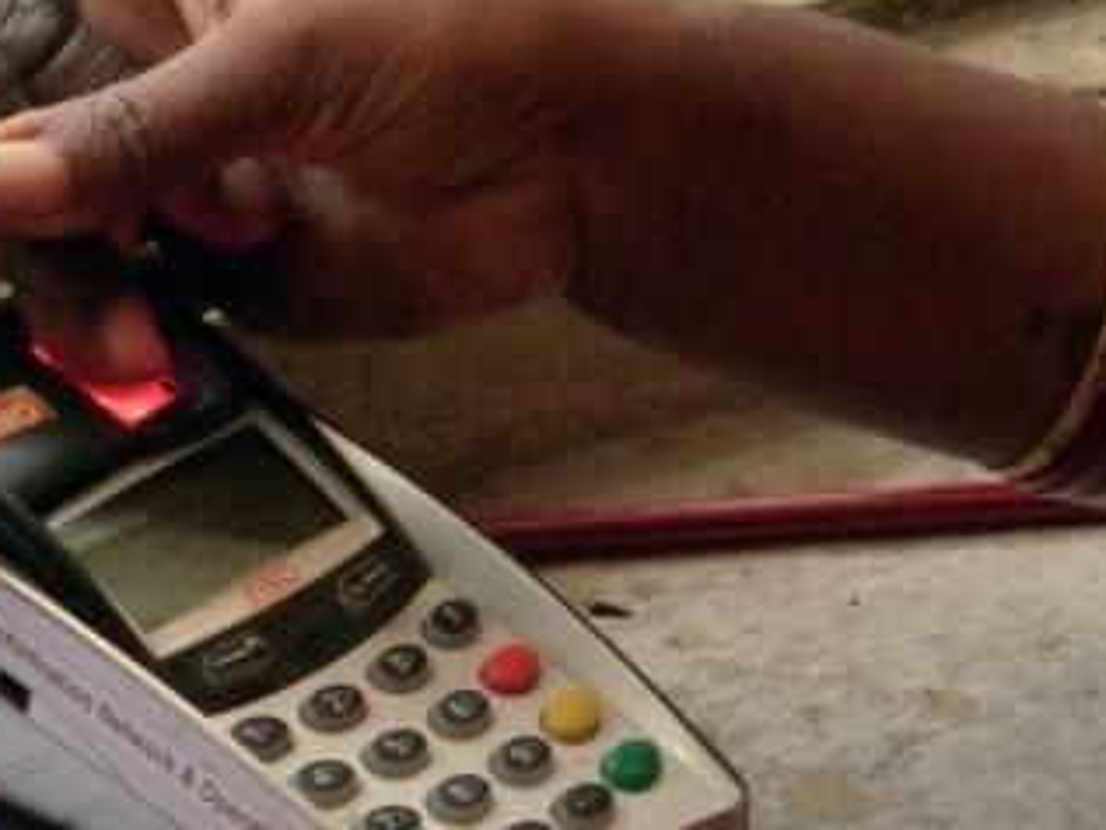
From where the camera sits, does the stylus pen @ (775, 520) lie nearer than the handheld pos device @ (344, 730)? Write 1 for yes and 0 for no. 0
Give me the range from the camera to the point at (344, 232). Roughly is fine. 103 cm
Determine whether the point at (369, 719) is located at a distance greater than 50 cm from the camera. Write 1 for yes and 0 for no. 1
Looking at this photo, what's the depth of the point at (218, 800)? Roughly is fine. 95 cm
Depth reading at the point at (281, 593)? Roughly is fine. 98 cm
How far is it from the handheld pos device @ (344, 730) over to the stylus pen @ (775, 520)? Roughly is fine. 20 cm
How far is the point at (369, 719) away from the point at (281, 593)? Roughly is fine. 3 cm
